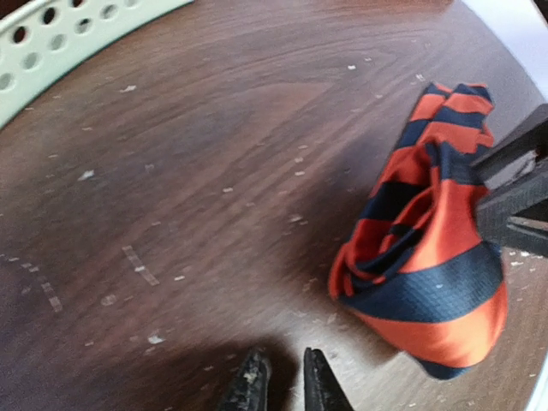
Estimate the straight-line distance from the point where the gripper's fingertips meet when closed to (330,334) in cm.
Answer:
2.3

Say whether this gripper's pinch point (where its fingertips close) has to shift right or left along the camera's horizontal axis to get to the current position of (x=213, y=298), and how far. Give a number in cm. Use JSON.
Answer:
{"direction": "left", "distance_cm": 2.6}

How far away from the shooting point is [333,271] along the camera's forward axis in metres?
0.113

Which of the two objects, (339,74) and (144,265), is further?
(339,74)

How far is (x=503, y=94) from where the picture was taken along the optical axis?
247 mm

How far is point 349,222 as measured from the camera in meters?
0.126

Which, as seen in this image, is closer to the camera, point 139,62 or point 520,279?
point 139,62

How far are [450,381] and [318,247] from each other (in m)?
0.104

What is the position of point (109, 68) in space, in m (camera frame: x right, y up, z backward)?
(-0.088, 0.074, -0.115)

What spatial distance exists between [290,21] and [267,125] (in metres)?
0.094

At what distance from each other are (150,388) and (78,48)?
0.496ft

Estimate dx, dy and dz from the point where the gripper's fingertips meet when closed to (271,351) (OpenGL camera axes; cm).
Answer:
(-0.5, 0.1, -0.5)

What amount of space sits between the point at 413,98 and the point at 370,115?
51 millimetres

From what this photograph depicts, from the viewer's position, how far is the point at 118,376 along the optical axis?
0.080 metres

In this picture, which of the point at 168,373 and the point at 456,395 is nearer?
the point at 168,373

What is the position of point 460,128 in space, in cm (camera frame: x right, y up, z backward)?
(11.7, 5.6, -15.9)

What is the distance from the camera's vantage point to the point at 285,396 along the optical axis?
0.071m

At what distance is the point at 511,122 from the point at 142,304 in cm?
34.7

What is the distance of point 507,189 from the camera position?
87 millimetres

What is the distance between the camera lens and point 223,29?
0.471 ft

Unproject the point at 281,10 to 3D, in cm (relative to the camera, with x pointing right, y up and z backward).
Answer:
(-0.1, 14.1, -16.6)

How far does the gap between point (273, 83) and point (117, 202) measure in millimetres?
96

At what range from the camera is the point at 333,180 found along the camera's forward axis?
0.131m

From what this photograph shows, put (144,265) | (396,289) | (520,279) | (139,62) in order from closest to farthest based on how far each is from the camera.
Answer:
(396,289), (144,265), (139,62), (520,279)

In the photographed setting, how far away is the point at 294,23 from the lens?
0.538 feet

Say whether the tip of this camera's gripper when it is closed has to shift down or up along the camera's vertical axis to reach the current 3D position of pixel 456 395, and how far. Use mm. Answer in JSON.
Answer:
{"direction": "down", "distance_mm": 45}

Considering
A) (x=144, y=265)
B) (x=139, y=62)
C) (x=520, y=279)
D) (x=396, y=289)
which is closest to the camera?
(x=396, y=289)
